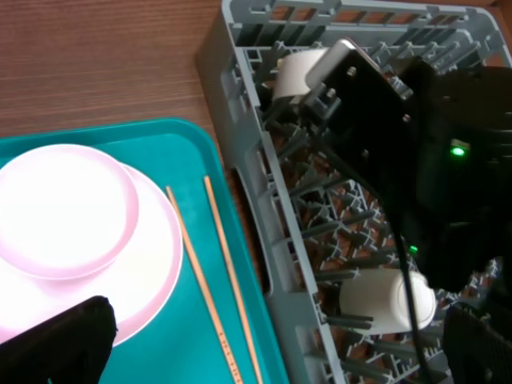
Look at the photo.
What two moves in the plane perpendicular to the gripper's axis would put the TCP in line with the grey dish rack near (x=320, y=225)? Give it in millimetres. To center the grey dish rack near (x=320, y=225) on the tool axis, the gripper moves 49 millimetres to the right and 149 millimetres down.
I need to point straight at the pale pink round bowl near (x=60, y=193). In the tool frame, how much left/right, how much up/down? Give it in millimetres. The gripper should go 216 millimetres to the left and 77 millimetres down.
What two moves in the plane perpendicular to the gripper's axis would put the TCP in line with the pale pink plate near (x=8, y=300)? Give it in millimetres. To line the gripper up with the pale pink plate near (x=8, y=300) in its own frame, it should move 241 millimetres to the left and 146 millimetres down.
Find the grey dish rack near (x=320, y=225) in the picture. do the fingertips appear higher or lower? The fingertips are lower in the picture.
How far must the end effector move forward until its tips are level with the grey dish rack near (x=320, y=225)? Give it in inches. I'd say 11.5 inches.
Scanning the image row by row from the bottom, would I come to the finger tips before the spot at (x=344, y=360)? No.
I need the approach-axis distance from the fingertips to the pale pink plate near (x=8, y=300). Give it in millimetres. 159 millimetres along the approach axis.
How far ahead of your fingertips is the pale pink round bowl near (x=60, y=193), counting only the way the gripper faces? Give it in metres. 0.232 metres forward.
